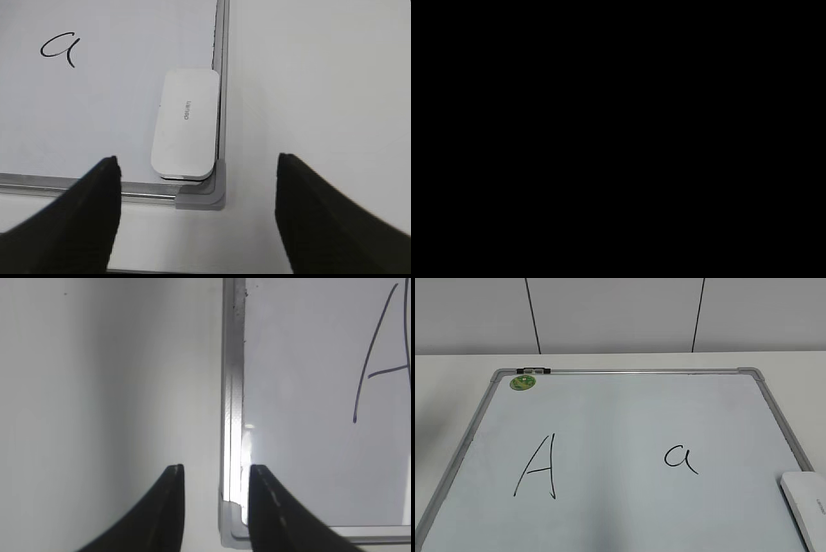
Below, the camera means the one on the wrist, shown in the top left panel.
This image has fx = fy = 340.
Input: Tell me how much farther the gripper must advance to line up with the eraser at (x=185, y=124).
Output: 0.212 m.
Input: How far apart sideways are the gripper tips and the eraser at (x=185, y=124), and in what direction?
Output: Left by 0.008 m.
